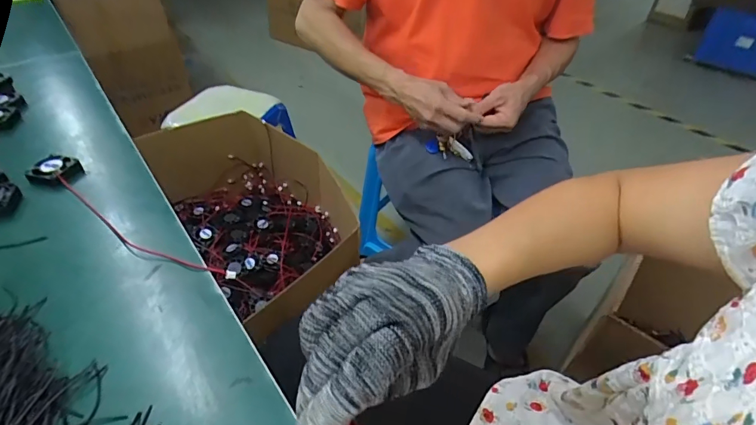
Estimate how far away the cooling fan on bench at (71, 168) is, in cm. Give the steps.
Edges: (45, 157), (227, 278)
Actual span ≈ 22.1 cm
Apparent span = sqrt((227 - 45)^2 + (278 - 157)^2) = 219 px
Focal length ≈ 410 px
Depth = focal length * actual span / apparent span = 410 * 22.1 / 219 = 41.4 cm
